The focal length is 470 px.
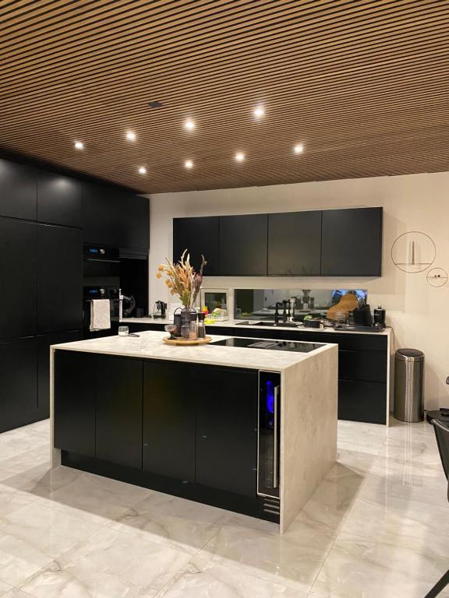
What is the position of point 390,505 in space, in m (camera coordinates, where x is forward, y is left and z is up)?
(3.03, -1.08, -1.34)

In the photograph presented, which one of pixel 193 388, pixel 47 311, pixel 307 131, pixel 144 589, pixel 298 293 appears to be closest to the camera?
pixel 144 589

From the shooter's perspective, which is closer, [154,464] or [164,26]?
[164,26]

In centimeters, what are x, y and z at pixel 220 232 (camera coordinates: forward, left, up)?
(596, 5, 85)

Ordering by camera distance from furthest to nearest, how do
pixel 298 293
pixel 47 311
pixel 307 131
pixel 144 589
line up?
pixel 298 293
pixel 47 311
pixel 307 131
pixel 144 589

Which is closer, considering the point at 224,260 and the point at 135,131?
the point at 135,131

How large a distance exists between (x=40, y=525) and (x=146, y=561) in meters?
0.77

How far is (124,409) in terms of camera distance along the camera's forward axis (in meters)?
3.28

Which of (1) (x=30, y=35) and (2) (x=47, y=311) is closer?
(1) (x=30, y=35)

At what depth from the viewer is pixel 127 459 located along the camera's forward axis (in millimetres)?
3250

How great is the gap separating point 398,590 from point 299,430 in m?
0.96

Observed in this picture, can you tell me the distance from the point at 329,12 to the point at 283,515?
8.67 ft

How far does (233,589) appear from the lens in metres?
2.16

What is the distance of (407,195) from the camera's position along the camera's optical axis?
17.5 ft

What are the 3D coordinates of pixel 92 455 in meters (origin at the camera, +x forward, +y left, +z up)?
(3.39, 0.96, -1.14)

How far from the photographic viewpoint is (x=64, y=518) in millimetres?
2803

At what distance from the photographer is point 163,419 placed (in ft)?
10.2

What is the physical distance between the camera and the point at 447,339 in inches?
205

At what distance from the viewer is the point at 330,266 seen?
5418 millimetres

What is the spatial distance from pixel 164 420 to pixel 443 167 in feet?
13.0

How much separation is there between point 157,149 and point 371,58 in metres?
2.34

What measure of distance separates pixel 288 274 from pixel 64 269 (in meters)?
2.58

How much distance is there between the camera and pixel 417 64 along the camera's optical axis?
2688 millimetres
